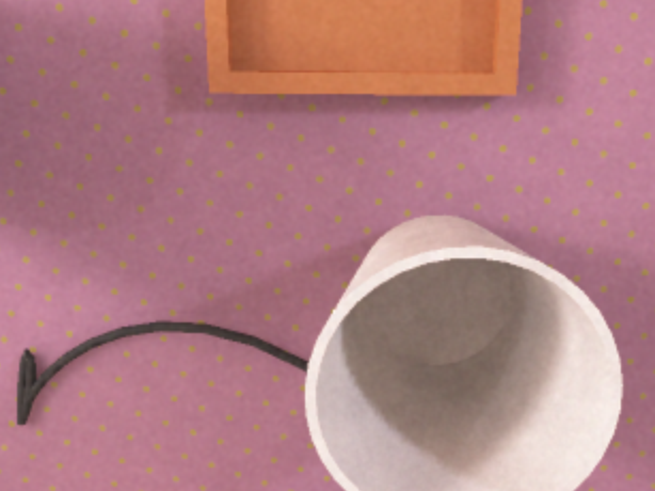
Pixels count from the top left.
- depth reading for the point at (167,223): 0.31 m.
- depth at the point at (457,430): 0.28 m.
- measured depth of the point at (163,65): 0.30 m.
